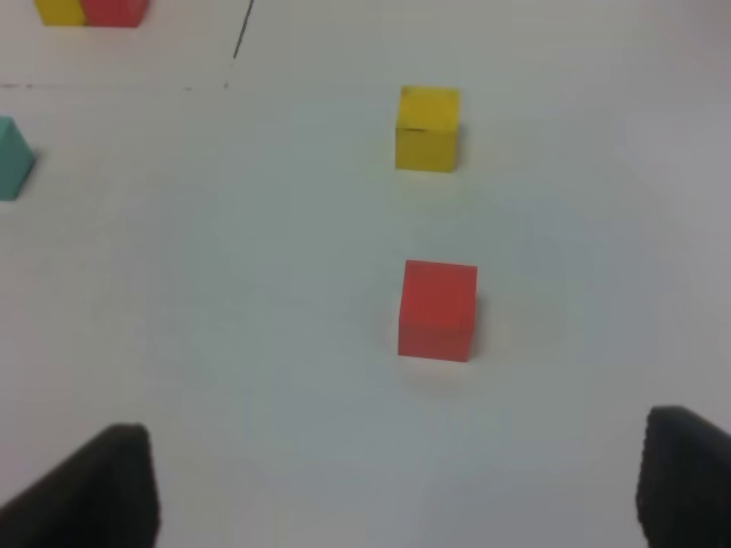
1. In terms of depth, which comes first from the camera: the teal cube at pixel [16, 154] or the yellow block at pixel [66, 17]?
The teal cube.
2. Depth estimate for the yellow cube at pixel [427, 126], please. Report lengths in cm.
45.1 cm.
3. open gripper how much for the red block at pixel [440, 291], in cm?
3.9 cm.
